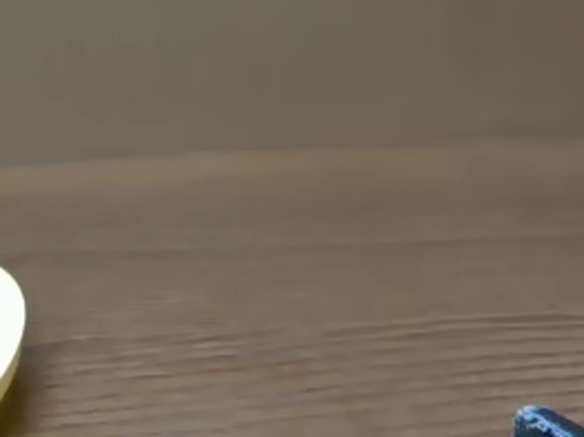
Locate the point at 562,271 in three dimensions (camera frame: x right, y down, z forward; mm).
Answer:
(158, 31, 469)

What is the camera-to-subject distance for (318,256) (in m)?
0.48

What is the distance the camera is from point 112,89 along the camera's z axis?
0.58m

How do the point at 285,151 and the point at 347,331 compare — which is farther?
the point at 285,151

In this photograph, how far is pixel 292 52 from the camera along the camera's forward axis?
0.59m

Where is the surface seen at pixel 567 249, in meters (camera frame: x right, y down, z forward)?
(0.169, 0.018, 0.493)

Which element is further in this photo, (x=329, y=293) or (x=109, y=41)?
(x=109, y=41)

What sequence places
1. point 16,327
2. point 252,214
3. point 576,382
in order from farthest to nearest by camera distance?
point 252,214 → point 576,382 → point 16,327

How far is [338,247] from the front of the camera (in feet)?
1.60

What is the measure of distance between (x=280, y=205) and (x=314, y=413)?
0.21m

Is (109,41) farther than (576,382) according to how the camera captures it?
Yes

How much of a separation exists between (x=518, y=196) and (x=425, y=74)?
0.435 feet

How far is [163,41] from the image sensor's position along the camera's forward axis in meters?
0.57

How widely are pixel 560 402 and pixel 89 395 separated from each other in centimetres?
22.5

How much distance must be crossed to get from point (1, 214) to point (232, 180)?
18.2 centimetres

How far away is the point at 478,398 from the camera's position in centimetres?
37.0

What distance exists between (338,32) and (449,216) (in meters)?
0.18

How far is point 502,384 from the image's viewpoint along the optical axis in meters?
0.38

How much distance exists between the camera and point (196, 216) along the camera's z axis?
0.52m

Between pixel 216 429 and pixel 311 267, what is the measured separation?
0.15 m

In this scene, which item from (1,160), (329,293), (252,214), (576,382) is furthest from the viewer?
(1,160)

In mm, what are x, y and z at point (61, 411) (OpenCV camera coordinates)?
(-114, 95, 345)

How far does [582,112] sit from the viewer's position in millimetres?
660
